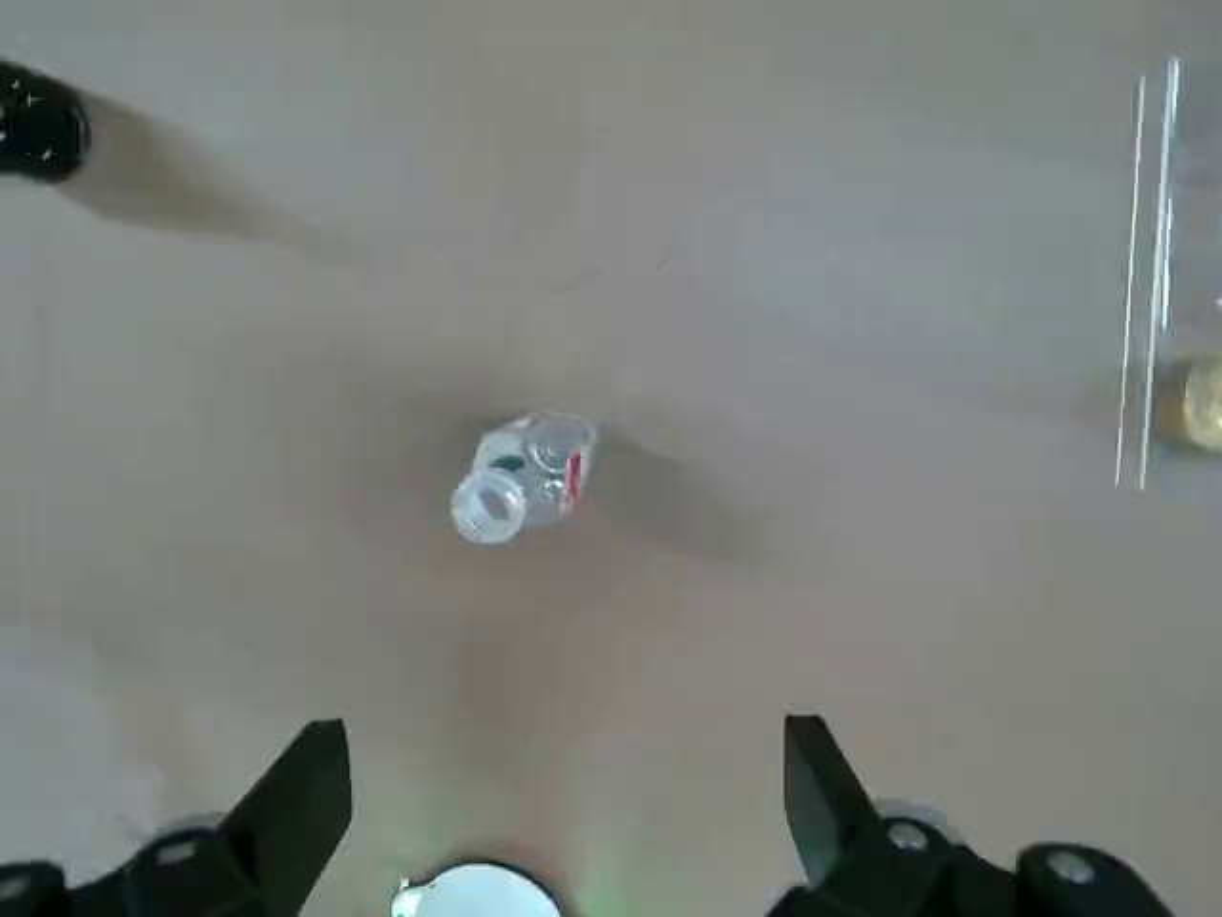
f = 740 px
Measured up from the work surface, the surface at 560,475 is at 12.8 cm.
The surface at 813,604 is 0.0 cm above the work surface.
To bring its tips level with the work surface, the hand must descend 44.2 cm.
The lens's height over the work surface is 58.3 cm.
